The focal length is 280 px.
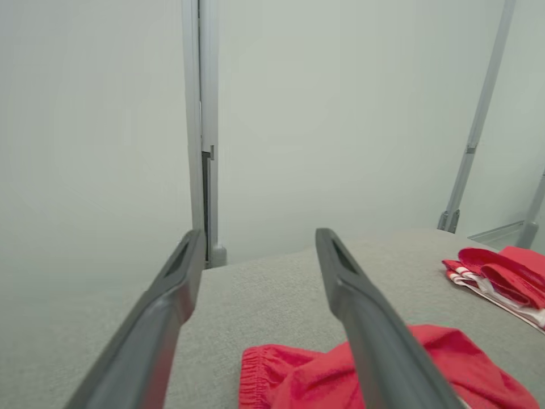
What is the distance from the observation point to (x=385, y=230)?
104.2 centimetres

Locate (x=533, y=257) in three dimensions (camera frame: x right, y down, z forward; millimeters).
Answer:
(399, 81, 414)

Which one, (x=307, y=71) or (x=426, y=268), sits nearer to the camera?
(x=426, y=268)

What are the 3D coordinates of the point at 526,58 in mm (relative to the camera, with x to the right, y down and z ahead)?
(958, -551, 1041)

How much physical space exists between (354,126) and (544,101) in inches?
40.87

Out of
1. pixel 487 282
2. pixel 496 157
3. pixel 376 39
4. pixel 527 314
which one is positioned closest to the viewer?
pixel 527 314

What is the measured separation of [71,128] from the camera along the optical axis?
52.4cm

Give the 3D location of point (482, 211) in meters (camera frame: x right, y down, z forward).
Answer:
(0.960, 0.033, 1.271)

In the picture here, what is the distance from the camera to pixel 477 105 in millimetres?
1025

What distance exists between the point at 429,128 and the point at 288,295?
87.4cm

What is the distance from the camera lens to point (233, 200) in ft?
2.396

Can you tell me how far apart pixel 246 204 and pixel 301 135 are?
235mm

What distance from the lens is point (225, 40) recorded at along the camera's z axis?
1.960ft

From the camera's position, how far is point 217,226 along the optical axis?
73.8cm

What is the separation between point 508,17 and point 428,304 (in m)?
1.127

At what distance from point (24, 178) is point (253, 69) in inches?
20.38

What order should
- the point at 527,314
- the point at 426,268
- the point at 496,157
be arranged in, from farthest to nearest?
the point at 496,157
the point at 426,268
the point at 527,314

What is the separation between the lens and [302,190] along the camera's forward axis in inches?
32.11

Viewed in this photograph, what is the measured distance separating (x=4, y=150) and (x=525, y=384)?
81.0 cm

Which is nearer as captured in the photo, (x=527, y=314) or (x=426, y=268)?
(x=527, y=314)

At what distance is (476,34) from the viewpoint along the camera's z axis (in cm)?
90.7

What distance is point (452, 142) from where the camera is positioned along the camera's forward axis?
103.7 centimetres

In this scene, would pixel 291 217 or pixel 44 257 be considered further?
pixel 291 217
